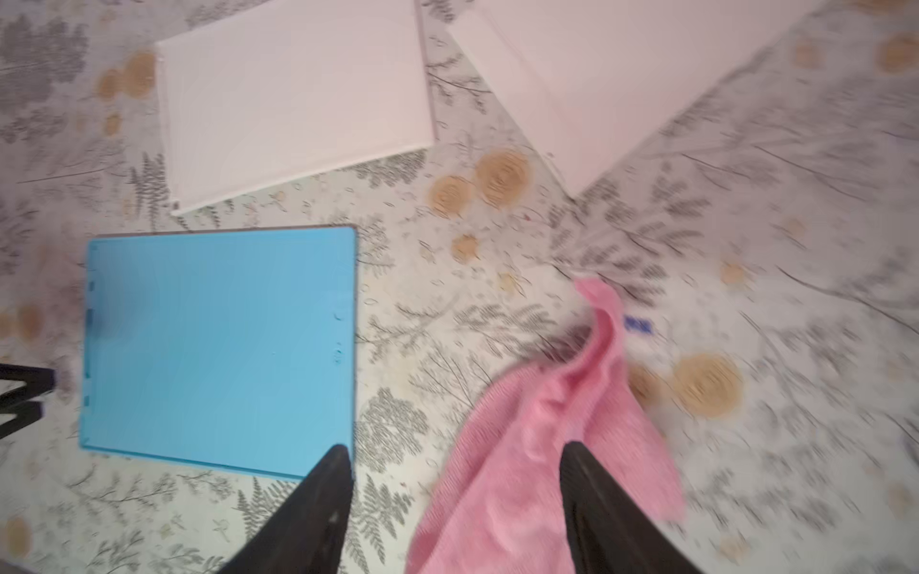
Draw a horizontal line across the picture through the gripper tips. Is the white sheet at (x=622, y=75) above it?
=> Yes.
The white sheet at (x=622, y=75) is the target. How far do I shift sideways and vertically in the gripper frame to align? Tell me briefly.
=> It's 111 millimetres right and 108 millimetres up.
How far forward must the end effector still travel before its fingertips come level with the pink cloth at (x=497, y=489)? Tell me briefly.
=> Approx. 71 millimetres.
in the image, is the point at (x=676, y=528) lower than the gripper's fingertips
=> Yes.
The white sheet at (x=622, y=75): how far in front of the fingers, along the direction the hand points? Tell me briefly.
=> I'd say 190 millimetres.
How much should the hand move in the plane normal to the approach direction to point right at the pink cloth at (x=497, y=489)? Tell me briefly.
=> The gripper should go 27 millimetres right and 120 millimetres down.
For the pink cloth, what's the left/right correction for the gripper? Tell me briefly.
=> Looks like 27 millimetres right.
